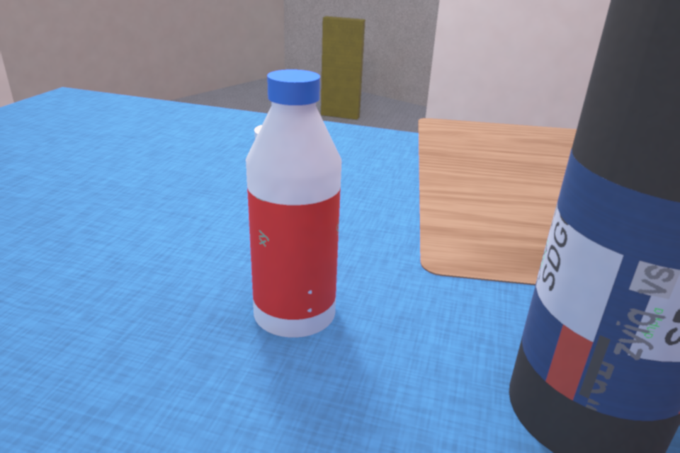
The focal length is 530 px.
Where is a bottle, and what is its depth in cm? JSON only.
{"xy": [294, 210], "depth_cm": 31.4}
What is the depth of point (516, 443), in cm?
29.2
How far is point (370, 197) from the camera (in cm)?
55.7
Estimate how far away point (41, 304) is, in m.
0.38
